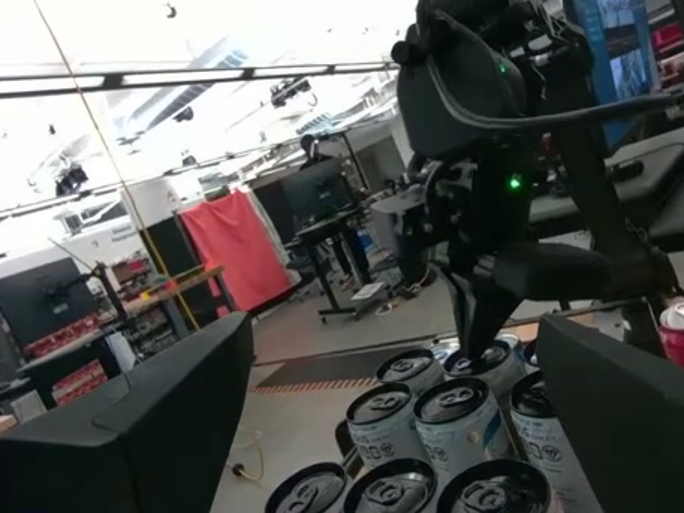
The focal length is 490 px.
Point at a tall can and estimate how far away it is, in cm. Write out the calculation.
Pixel: (461, 429)
Endpoints: (423, 441), (499, 409)
Apparent size = √((499 - 423)² + (441 - 409)²) = 82 px
Actual size ≈ 5.3 cm
Distance = focal length × actual size / apparent size = 490 × 5.3 / 82 = 31.7 cm
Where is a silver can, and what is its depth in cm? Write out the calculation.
Pixel: (385, 438)
Endpoints: (351, 433), (413, 419)
Apparent size = √((413 - 351)² + (433 - 419)²) = 64 px
Actual size ≈ 4.7 cm
Distance = focal length × actual size / apparent size = 490 × 4.7 / 64 = 36.0 cm
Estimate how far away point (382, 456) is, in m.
0.34
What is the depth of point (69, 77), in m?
2.66
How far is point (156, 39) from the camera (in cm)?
358.2
